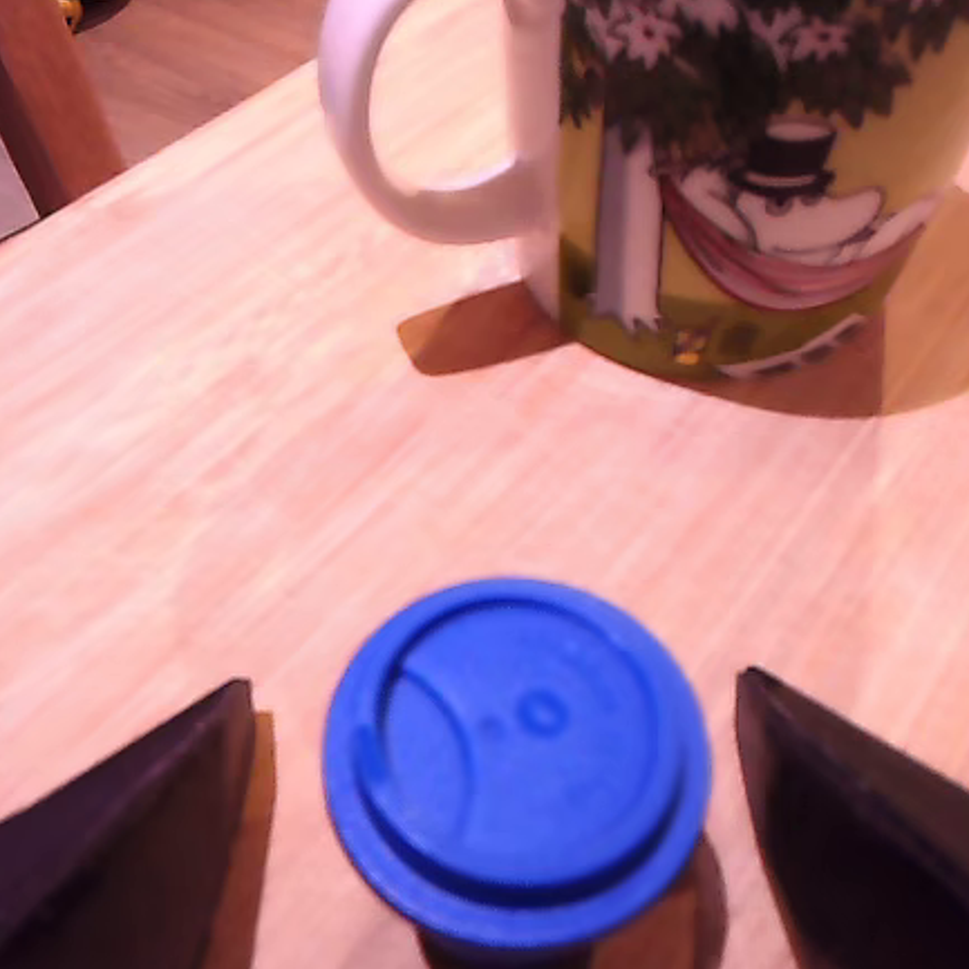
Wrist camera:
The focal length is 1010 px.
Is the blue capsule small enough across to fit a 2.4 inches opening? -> yes
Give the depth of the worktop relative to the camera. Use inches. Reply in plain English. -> It's 6.5 inches away.
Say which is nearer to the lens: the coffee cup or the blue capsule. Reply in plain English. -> Should be the blue capsule.
